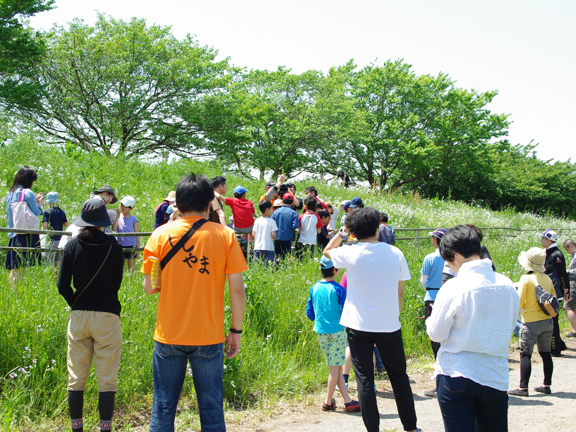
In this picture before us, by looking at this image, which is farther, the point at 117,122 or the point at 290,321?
the point at 117,122

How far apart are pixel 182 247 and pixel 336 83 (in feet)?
111

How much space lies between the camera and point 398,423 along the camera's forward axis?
431cm

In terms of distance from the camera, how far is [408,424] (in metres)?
3.62

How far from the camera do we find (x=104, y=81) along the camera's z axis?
21.3m

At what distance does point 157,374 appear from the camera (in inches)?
114

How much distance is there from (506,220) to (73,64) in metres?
22.8

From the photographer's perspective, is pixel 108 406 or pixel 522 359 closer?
pixel 108 406

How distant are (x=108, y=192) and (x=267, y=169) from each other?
2387cm

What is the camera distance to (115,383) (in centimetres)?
354

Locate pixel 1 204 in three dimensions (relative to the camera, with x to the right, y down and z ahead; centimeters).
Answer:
(-569, -23, 880)

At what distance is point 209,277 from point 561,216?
40982 millimetres

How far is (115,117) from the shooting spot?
2203 centimetres

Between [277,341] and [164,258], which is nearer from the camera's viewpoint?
[164,258]

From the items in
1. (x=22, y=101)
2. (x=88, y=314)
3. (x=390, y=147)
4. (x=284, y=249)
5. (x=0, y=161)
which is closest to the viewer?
(x=88, y=314)

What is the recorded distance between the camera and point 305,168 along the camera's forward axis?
33094 mm

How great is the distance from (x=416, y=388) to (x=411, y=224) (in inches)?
466

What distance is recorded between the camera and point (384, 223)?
21.6 feet

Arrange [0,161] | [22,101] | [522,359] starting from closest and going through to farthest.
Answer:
[522,359] → [0,161] → [22,101]

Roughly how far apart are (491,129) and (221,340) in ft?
124

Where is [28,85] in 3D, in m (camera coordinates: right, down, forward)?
(-10.96, -5.51, 18.70)

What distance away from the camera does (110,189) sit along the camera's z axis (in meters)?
6.55

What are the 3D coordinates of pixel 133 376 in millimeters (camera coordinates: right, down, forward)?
(-1493, 1547, 4269)
